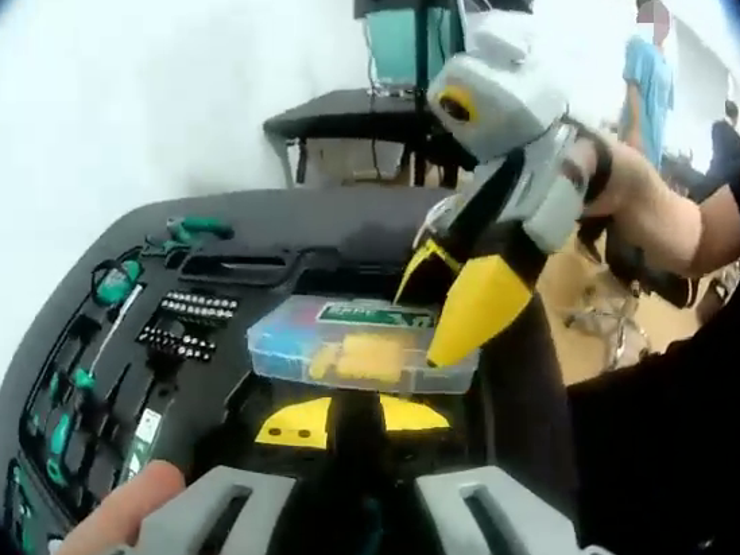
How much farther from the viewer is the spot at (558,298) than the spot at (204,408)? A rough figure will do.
1017 mm
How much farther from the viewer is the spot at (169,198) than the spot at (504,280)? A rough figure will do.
458 mm
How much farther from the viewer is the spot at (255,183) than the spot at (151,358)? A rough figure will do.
813 mm
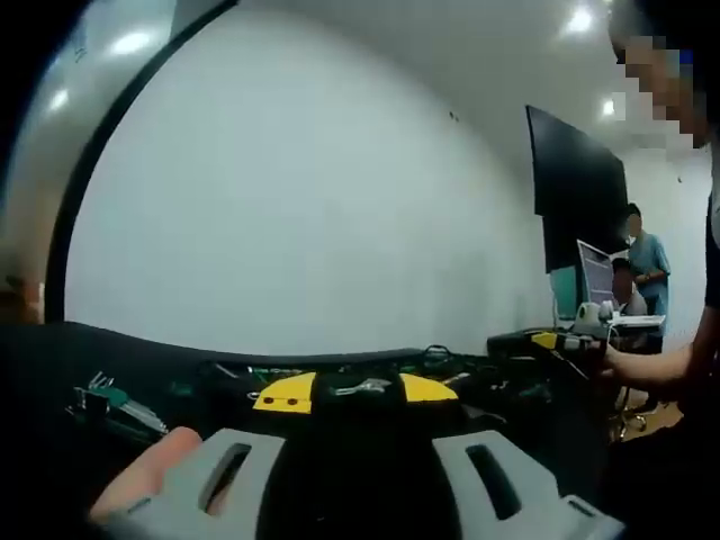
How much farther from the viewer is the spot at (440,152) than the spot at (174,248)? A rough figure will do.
729 mm
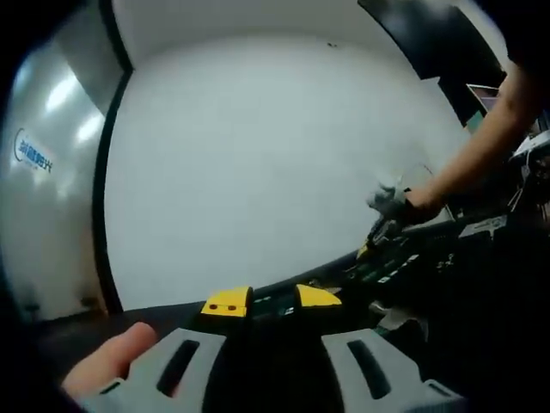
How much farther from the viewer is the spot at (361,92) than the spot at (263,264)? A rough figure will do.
328 mm
